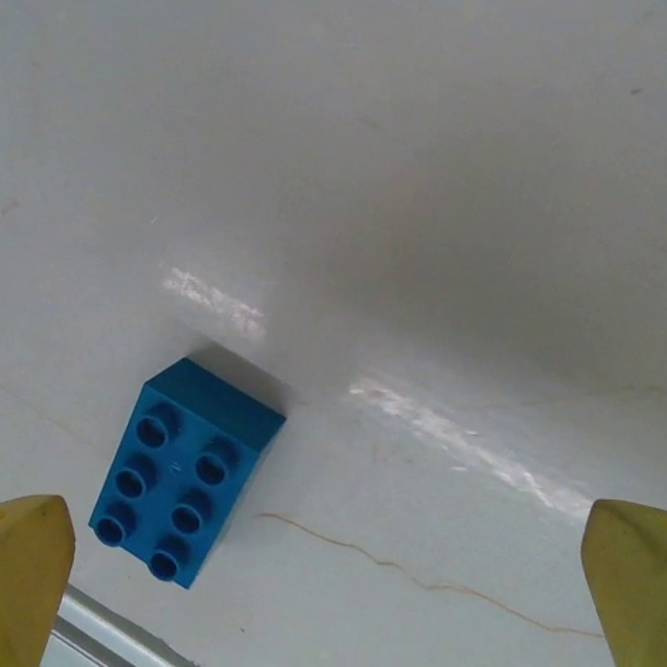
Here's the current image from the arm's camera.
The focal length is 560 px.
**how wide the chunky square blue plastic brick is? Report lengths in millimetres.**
roughly 31 millimetres

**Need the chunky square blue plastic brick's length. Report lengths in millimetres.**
roughly 50 millimetres

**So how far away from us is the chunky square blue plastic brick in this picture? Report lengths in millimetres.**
roughly 129 millimetres

